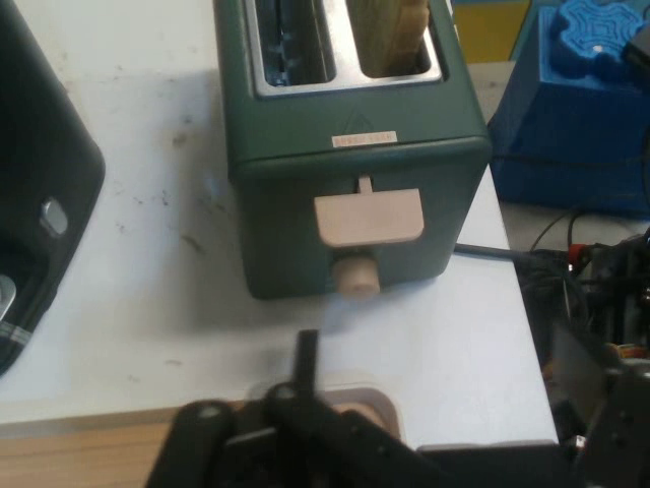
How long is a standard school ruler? About 30 cm
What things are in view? Toaster, bread, blue object, black appliance, cables
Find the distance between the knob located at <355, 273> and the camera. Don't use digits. thirty-five centimetres
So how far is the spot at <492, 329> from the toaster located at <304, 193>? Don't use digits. nineteen centimetres
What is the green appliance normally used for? Browning slices of bread
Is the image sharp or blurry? Blurry
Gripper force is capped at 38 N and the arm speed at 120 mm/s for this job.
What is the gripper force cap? 38 N
